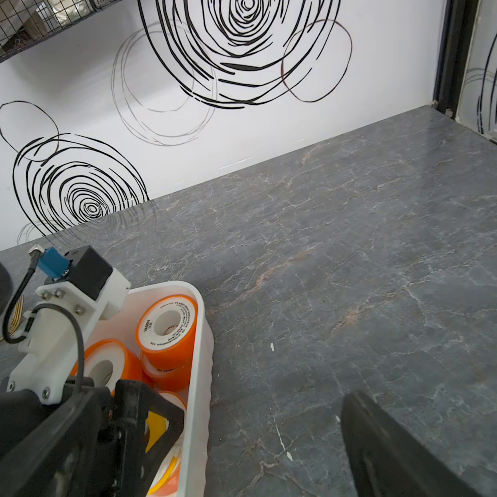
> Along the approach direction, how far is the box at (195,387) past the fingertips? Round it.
0.09 metres
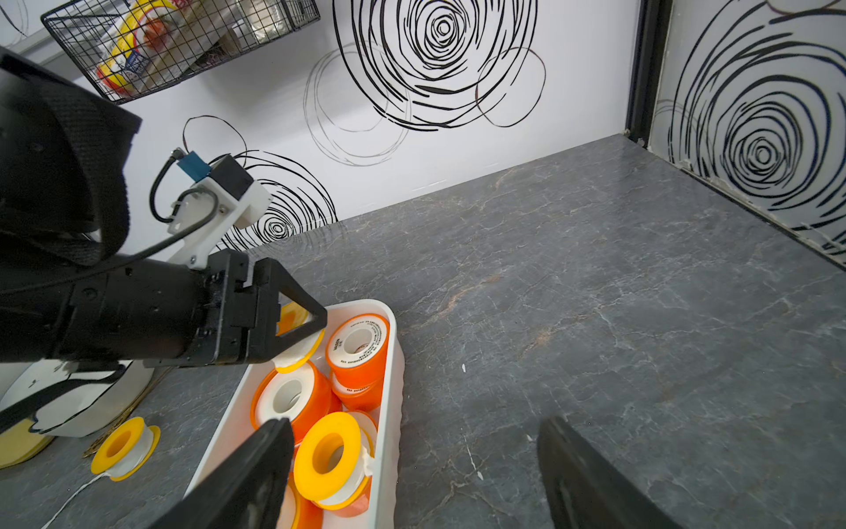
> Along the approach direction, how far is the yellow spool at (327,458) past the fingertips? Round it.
0.09 metres
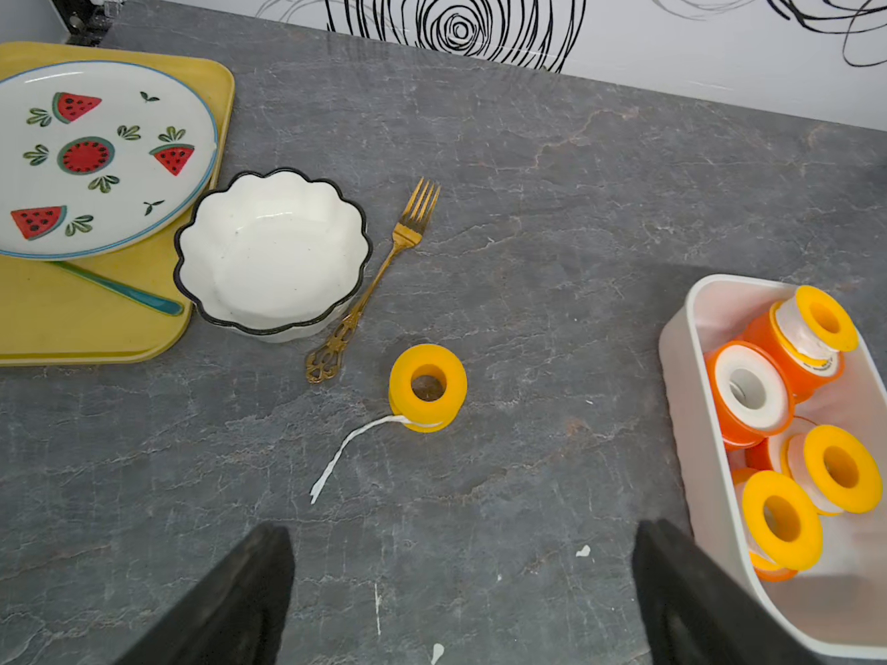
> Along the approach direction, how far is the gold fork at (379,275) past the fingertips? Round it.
0.29 metres
